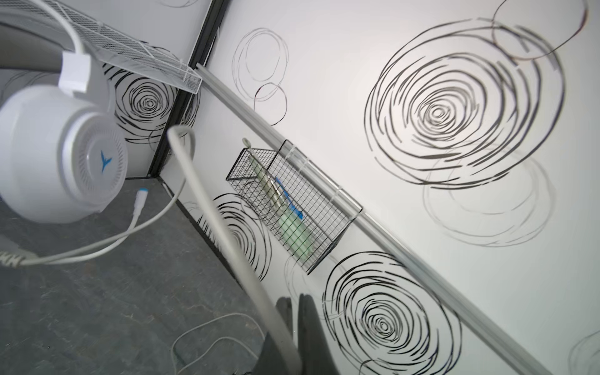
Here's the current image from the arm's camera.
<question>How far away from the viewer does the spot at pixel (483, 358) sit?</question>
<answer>17.3 inches.</answer>
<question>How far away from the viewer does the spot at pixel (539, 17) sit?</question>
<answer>14.3 inches.</answer>
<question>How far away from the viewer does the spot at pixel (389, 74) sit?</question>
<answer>18.7 inches.</answer>
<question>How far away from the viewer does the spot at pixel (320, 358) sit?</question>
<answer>2.4 inches.</answer>
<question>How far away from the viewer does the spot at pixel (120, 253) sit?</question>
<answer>20.7 inches.</answer>
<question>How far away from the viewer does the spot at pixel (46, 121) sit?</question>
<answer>5.4 inches.</answer>
